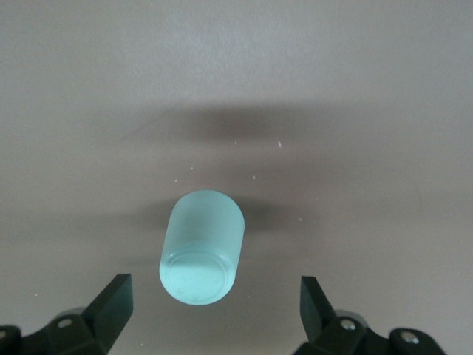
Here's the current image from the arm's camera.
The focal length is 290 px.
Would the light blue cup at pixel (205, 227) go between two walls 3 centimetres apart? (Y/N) N
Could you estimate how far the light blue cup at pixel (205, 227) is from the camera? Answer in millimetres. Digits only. 222
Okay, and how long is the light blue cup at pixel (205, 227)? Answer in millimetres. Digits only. 103
